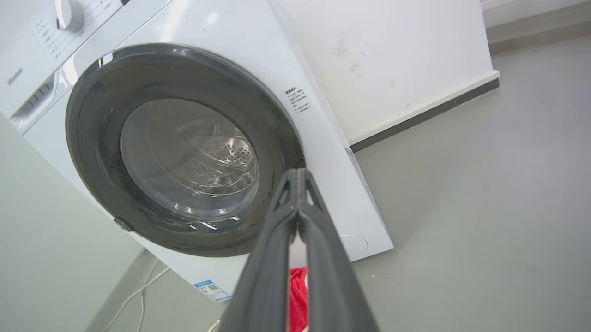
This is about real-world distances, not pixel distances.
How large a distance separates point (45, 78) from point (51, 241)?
1.005 meters

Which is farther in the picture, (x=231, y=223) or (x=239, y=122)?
(x=231, y=223)

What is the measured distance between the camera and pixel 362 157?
107.1 centimetres

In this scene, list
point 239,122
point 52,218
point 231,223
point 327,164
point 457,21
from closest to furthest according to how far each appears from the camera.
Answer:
point 239,122 < point 327,164 < point 231,223 < point 457,21 < point 52,218

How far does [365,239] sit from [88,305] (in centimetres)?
131.4

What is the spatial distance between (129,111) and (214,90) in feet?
0.632

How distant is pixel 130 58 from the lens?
347 millimetres

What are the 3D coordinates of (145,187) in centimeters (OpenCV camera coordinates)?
(-35.2, 6.0, 53.9)

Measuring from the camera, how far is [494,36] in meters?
1.180

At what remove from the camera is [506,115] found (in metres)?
0.805

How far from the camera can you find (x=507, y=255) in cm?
48.6

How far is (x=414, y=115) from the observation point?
40.16 inches

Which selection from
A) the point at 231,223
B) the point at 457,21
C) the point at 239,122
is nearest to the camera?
the point at 239,122

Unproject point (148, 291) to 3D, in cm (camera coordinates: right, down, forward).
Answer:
(-72.0, 64.5, 111.0)

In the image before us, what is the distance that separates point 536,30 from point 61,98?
183.6 cm

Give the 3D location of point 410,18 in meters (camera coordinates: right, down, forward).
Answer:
(0.444, -0.547, 0.840)

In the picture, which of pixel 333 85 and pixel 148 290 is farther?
pixel 148 290

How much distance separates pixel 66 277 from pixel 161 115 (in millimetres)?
1116

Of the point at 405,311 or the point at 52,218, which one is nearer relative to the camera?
the point at 405,311

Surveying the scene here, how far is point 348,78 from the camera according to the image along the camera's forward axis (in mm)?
954

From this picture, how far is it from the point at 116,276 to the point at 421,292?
1426 millimetres

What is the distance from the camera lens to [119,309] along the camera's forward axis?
1103mm

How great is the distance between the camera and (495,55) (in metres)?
1.146
